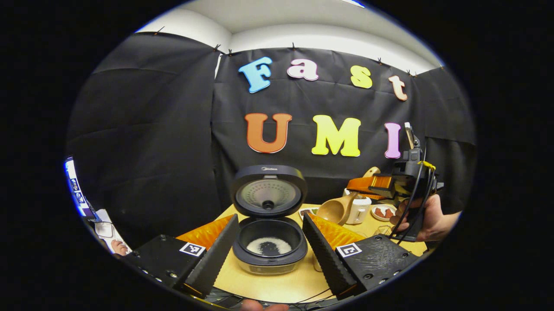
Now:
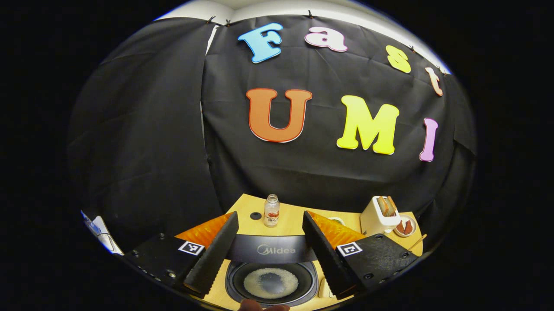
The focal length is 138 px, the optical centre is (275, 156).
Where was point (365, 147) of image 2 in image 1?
[334, 152]
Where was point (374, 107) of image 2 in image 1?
[339, 121]
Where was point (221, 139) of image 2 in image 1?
[225, 151]
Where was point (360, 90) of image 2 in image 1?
[327, 110]
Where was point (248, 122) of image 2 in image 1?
[246, 138]
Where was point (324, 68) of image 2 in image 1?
[300, 96]
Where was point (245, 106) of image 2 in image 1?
[244, 126]
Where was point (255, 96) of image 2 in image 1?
[251, 119]
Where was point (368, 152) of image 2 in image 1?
[337, 156]
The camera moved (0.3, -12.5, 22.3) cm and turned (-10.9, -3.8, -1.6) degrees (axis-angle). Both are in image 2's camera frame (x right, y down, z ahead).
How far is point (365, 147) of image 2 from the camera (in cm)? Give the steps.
In image 1: (334, 152)
Lens distortion: too large to triangulate
Depth by eye ≈ 56.3 cm
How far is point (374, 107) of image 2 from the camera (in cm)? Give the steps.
In image 1: (339, 121)
Lens distortion: too large to triangulate
Depth by eye ≈ 49.4 cm
